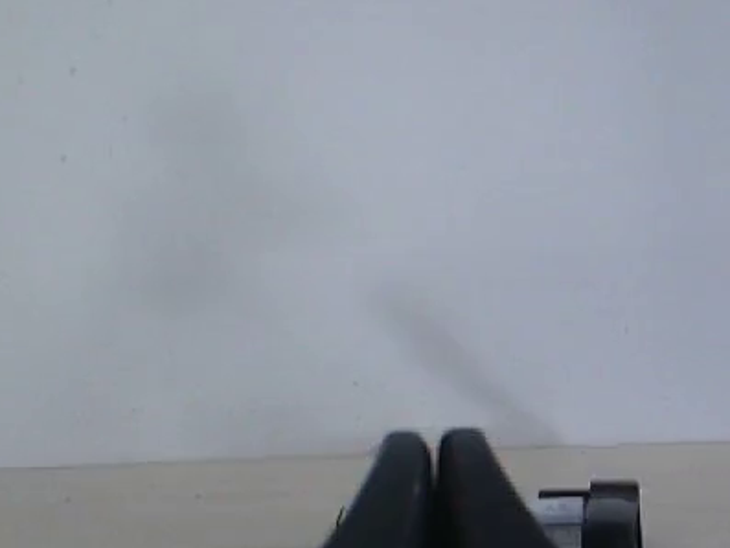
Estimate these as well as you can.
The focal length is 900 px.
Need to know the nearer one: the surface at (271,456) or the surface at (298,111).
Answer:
the surface at (298,111)
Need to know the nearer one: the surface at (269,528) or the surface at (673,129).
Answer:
the surface at (673,129)
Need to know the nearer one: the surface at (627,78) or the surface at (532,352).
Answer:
the surface at (627,78)
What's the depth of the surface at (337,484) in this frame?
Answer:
0.73 m
